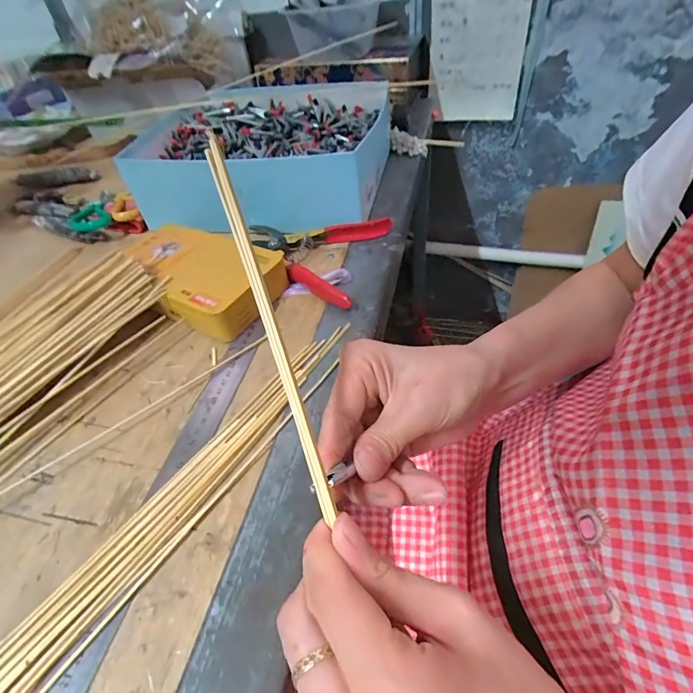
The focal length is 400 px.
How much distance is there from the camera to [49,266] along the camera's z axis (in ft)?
1.70

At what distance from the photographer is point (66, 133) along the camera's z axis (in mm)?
774

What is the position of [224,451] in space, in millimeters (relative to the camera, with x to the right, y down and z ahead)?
(-94, 81, 311)

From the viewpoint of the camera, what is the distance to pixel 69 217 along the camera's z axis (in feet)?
1.91

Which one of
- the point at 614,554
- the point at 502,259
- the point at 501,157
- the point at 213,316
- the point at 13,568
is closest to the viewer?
the point at 614,554

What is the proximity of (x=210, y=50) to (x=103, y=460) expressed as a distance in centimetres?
84.8

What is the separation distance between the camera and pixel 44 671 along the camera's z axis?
0.23 m

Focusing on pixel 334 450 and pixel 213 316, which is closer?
pixel 334 450

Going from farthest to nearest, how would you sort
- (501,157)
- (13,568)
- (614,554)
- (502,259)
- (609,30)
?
(502,259)
(501,157)
(609,30)
(13,568)
(614,554)

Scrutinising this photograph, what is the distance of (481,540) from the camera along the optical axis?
0.31 meters

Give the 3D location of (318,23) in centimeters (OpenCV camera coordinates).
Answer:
(-4.7, -54.4, 68.0)

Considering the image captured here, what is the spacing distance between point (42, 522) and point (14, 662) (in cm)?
8.5

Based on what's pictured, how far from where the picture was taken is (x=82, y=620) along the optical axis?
0.789 feet

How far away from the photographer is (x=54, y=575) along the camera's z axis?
262 millimetres

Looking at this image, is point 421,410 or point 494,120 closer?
point 421,410

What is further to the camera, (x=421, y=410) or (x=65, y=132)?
(x=65, y=132)

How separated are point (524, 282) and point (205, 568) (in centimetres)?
109.1

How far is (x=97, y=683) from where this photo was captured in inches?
8.79

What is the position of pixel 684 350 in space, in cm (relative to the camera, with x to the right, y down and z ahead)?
(15.1, 0.2, 18.0)

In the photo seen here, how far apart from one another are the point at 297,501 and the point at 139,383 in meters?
0.20

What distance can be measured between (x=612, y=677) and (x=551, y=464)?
0.392 ft

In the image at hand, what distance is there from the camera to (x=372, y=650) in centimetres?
11.7

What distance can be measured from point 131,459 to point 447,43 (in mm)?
927
